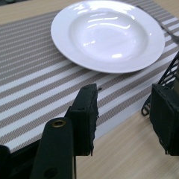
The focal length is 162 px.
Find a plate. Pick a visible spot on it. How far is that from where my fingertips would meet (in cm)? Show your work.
Where the fingertips would meet: pixel (125, 98), depth ≈ 11.2 cm
Plate: pixel (107, 33), depth ≈ 33.5 cm
Forward = object depth - fingertip depth = 33.5 - 11.2 = 22.3 cm
Right of the fingertips ≈ -1.6 cm
Down from the fingertips ≈ -12.1 cm
Distance = sqrt(forward^2 + right^2 + down^2) = sqrt(22.3^2 + (-1.6)^2 + (-12.1)^2) = 25.4 cm
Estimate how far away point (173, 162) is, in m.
0.214
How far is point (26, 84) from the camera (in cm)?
25.3
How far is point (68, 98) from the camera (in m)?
0.249
